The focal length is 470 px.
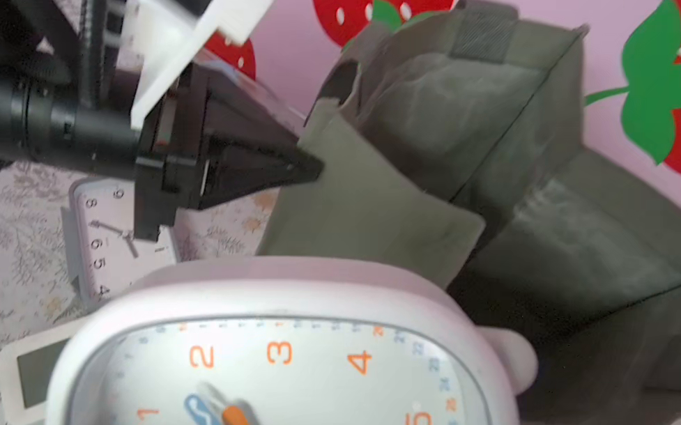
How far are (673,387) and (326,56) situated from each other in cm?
47.3

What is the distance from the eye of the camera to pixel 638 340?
29.8 centimetres

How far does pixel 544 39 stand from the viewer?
348 mm

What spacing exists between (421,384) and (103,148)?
19.9 centimetres

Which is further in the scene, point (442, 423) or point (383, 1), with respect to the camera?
point (383, 1)

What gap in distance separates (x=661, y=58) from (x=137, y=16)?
408 millimetres

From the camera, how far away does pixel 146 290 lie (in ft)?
0.273

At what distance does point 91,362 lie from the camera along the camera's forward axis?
0.266 ft

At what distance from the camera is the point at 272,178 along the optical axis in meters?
0.266

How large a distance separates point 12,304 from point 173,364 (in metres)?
0.452

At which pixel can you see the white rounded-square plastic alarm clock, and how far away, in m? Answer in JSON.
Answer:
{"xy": [272, 411], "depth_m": 0.088}

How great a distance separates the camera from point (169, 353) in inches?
3.35

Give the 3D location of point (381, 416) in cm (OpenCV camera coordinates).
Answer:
(0.7, 3.6, 8.8)

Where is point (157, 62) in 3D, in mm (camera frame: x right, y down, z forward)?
(-85, -64, 209)

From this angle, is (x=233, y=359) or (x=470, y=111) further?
(x=470, y=111)

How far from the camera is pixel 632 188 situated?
11.55 inches

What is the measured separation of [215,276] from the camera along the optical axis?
8.5 centimetres

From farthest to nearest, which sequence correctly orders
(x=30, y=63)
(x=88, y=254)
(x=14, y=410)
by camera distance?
(x=88, y=254) > (x=14, y=410) > (x=30, y=63)
